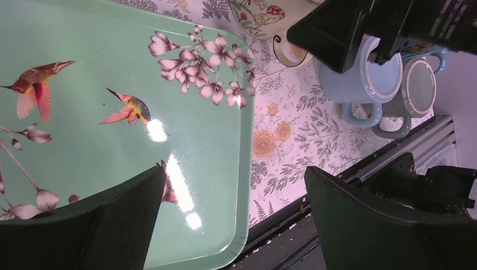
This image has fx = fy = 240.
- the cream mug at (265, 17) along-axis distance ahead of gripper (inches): 9
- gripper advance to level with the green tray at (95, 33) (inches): 7
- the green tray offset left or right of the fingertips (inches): 6 to the left
